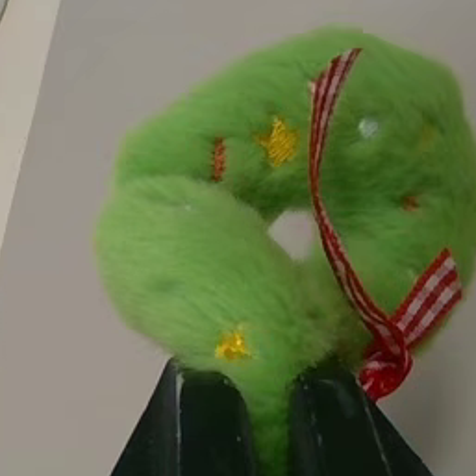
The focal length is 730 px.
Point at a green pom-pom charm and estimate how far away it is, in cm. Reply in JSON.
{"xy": [225, 245], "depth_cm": 8.6}
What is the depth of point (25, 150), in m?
0.46
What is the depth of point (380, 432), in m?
0.07
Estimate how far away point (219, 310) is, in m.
0.08
